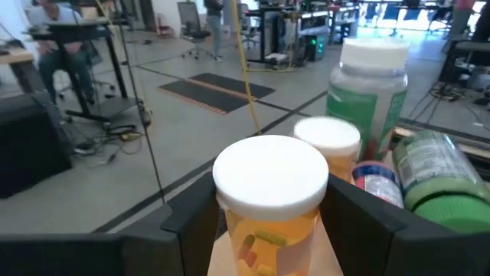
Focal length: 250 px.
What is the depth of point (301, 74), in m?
3.976
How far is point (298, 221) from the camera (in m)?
0.091
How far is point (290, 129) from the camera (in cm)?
243.6
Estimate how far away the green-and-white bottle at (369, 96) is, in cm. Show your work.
Actual span: about 5.9 cm
Edges: (329, 92), (403, 101)
Span in pixels = sqrt((403 - 329)^2 + (101 - 92)^2) = 75 px
Distance = focal length * actual span / span in pixels = 250 * 5.9 / 75 = 19.7 cm
